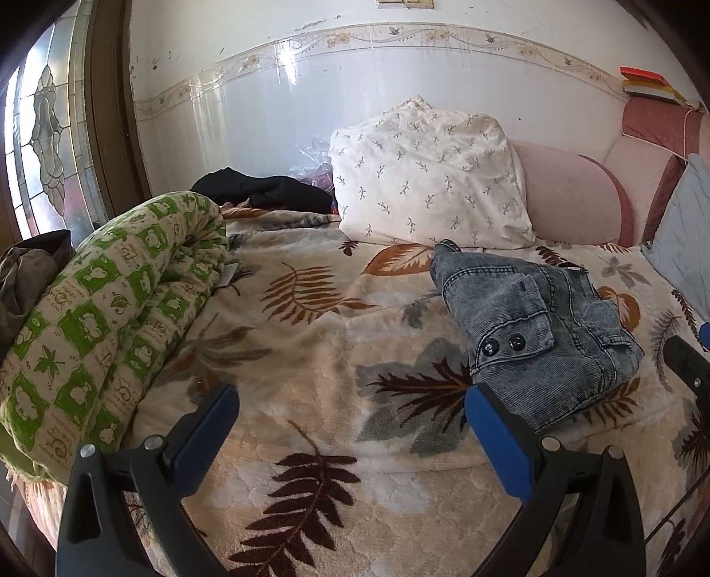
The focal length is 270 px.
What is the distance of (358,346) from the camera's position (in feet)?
0.911

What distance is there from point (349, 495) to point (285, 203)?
0.517 m

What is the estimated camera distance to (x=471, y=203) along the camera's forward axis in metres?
0.413

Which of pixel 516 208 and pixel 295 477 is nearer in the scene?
pixel 295 477

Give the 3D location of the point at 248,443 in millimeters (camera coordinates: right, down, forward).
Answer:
(-82, 111, 188)

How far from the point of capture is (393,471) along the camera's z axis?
0.167 metres

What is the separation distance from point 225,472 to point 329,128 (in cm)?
86.0

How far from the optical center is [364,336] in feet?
0.947

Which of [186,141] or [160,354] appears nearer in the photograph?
[160,354]

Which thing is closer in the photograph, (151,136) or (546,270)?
(546,270)

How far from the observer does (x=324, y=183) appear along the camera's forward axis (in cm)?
56.3

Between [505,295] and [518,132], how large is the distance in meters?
0.761

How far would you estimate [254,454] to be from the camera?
0.180 m

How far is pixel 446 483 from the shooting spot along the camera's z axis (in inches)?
6.06

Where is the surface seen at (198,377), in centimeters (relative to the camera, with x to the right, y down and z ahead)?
(-15.7, 7.5, 24.4)

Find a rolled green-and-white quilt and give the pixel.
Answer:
[102,306]

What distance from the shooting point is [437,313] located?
30.8 cm

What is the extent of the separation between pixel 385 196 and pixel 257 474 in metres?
0.438
